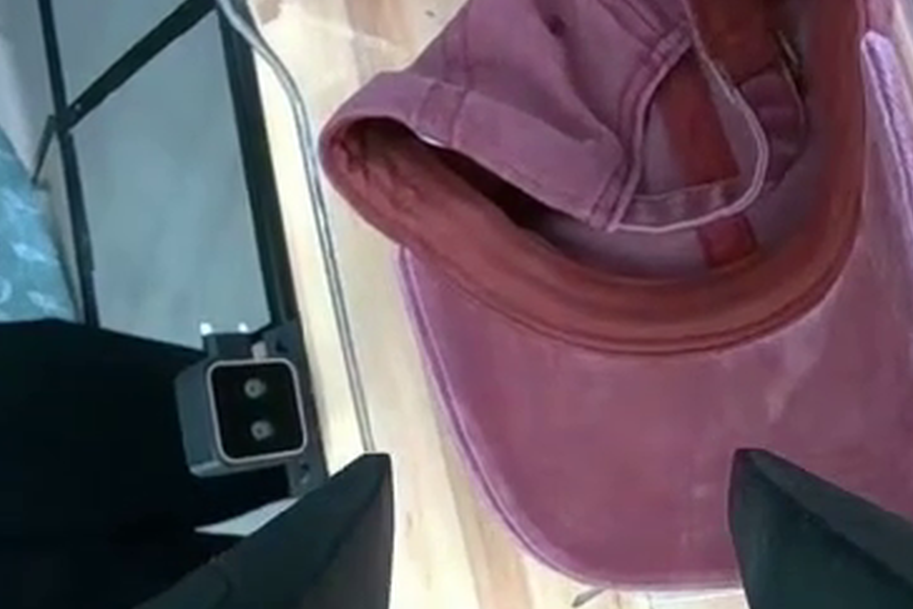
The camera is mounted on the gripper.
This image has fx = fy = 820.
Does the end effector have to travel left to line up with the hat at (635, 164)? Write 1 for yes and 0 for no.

0

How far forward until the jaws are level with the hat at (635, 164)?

Around 16.7 cm.

